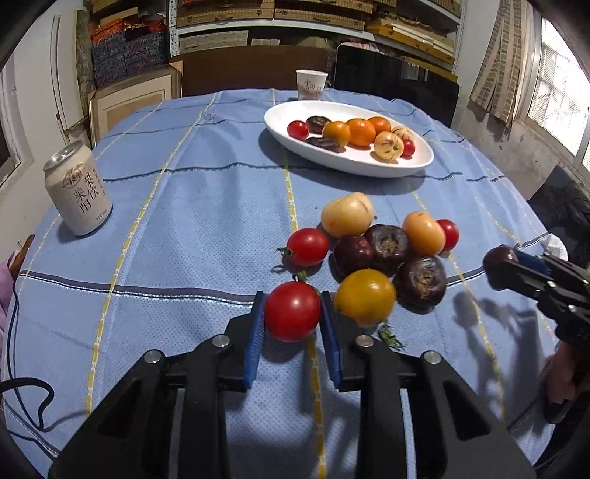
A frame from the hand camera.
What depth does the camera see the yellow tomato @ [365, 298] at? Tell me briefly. Somewhere near 0.124 m.
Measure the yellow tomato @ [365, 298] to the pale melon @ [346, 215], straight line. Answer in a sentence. It comes to 0.064 m.
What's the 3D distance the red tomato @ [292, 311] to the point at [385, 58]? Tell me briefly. approx 3.054 m
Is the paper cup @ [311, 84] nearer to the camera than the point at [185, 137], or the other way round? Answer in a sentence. That's the point at [185, 137].
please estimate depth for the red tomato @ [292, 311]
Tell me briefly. Close to 0.105 m.
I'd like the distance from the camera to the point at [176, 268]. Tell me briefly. 0.159 m.
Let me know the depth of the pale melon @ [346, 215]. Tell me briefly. 0.162 m, roughly.
